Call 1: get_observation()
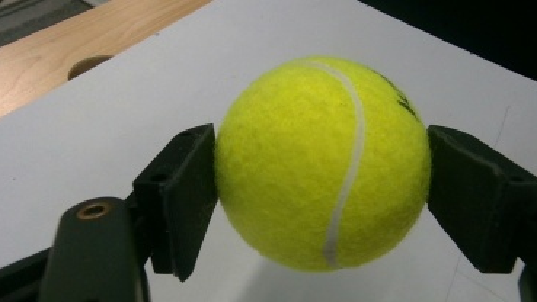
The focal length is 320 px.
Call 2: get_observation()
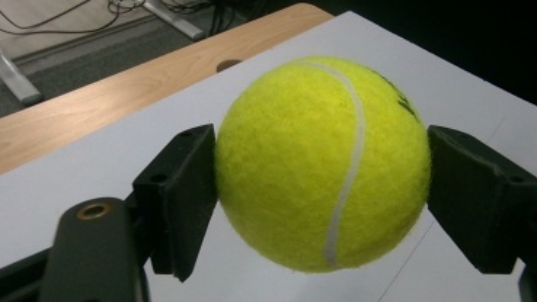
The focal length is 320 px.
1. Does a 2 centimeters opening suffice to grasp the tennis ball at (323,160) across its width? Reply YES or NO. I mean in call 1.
NO
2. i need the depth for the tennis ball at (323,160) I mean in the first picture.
It's about 6.6 centimeters away.
